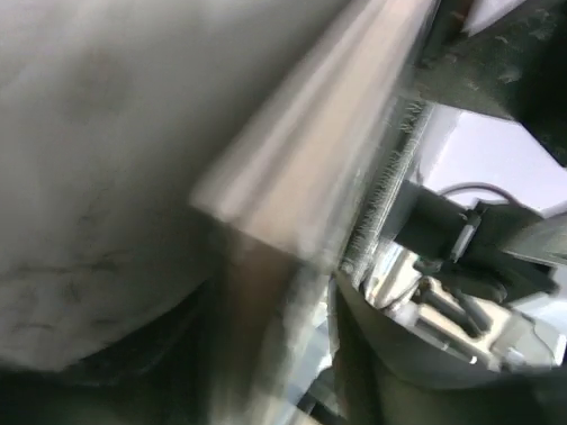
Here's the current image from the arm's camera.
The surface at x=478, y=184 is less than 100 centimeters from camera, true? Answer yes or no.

Yes.

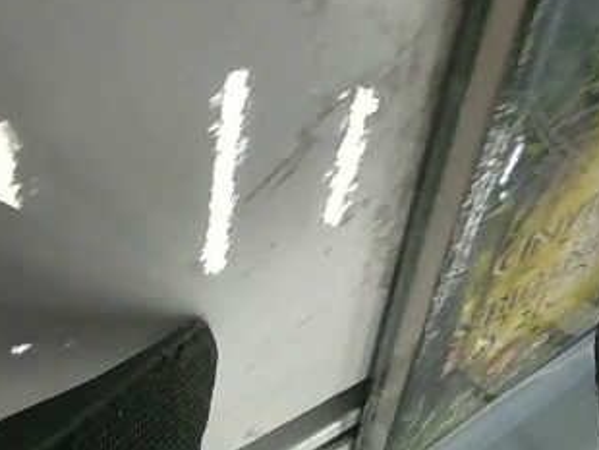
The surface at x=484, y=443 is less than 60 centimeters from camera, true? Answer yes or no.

Yes.

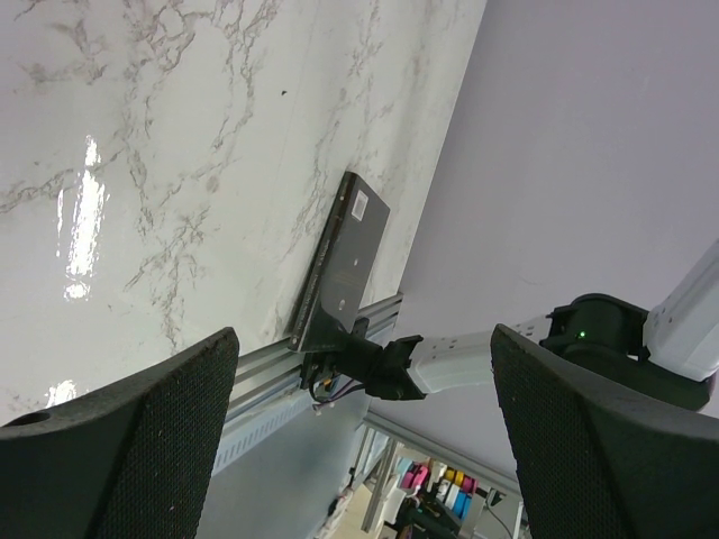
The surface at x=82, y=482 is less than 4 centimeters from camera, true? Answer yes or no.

No.

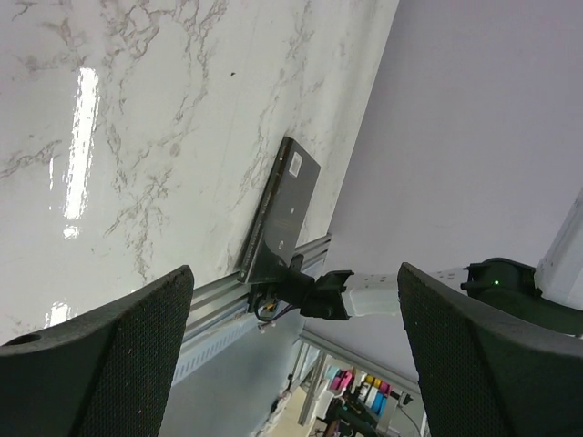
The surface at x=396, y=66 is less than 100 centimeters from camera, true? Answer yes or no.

Yes.

